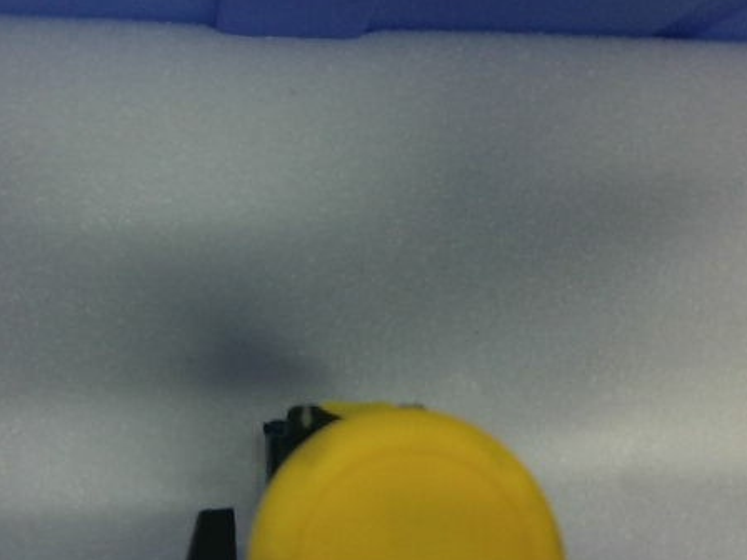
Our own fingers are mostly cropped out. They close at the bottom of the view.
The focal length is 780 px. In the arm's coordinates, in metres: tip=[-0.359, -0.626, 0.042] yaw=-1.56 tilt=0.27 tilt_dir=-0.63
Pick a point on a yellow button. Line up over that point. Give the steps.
Yellow button: at (406, 554)
Spot straight below the gripper: (338, 554)
Error right in the picture ≈ -0.002 m
Error up in the picture ≈ 0.013 m
Picture right, in the arm's axes = (cos(yaw), sin(yaw)) = (cos(-1.56), sin(-1.56)) = (0.011, -1.000)
Picture up, in the arm's axes = (-sin(yaw), cos(yaw)) = (1.000, 0.011)
Move = error right × picture right + error up × picture up = -0.002 × (0.011, -1.000) + 0.013 × (1.000, 0.011) = (0.013, 0.002) m
Target = tip + move = (-0.359, -0.626) + (0.013, 0.002) = (-0.346, -0.624) m
Distance to move = √(0.013² + 0.002²) = 0.013 m
Lined up before moving (within 0.02 m)? 0.013 < 0.02, so yes
